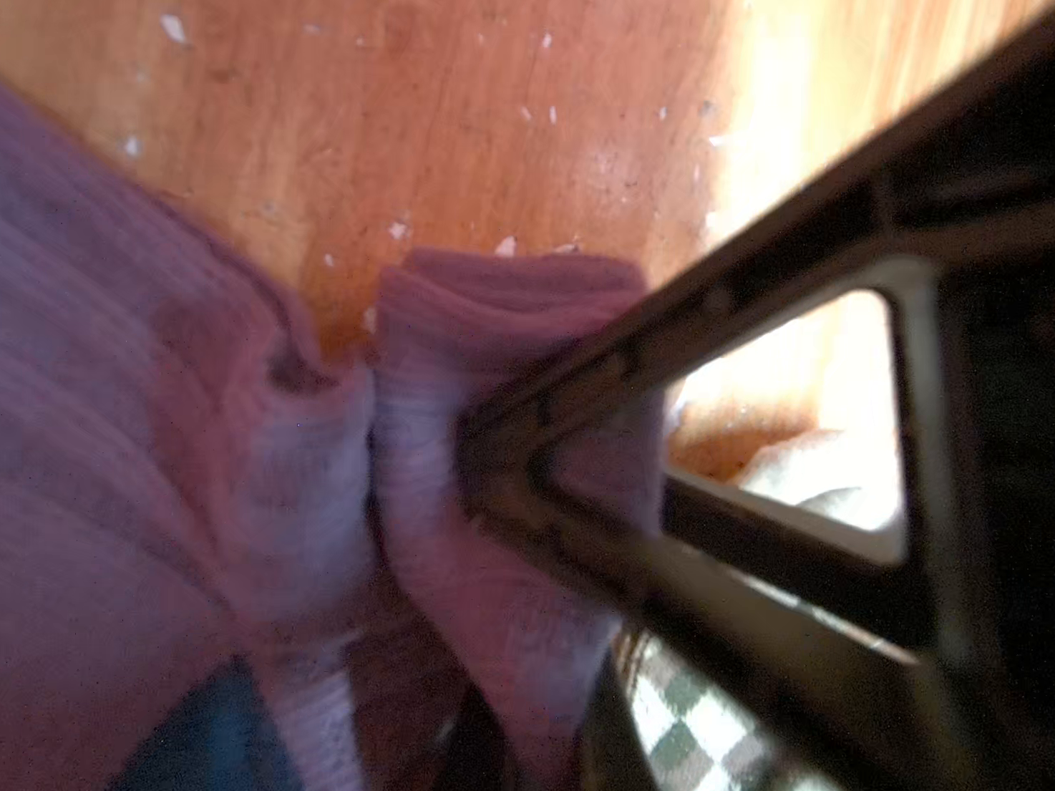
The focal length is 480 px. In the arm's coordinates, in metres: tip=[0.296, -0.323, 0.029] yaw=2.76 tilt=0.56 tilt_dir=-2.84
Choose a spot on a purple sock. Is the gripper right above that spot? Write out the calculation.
Purple sock: pixel (61, 391)
Going straight down, the gripper lands at: (506, 600)
Error right in the image: about -0.067 m
Error up in the image: about 0.050 m
Image right, in the arm's axes = (cos(yaw), sin(yaw)) = (cos(2.76), sin(2.76)) = (-0.928, 0.372)
Image up, in the arm's axes = (-sin(yaw), cos(yaw)) = (-0.372, -0.928)
Move = error right * image right + error up * image up = -0.067 * (-0.928, 0.372) + 0.050 * (-0.372, -0.928) = (0.044, -0.071) m
Target = tip + move = (0.296, -0.323) + (0.044, -0.071) = (0.340, -0.394) m
Length of the move = sqrt(0.044^2 + (-0.071)^2) = 0.084 m
Lined up (within 0.02 m)? 0.084 >= 0.02, so no
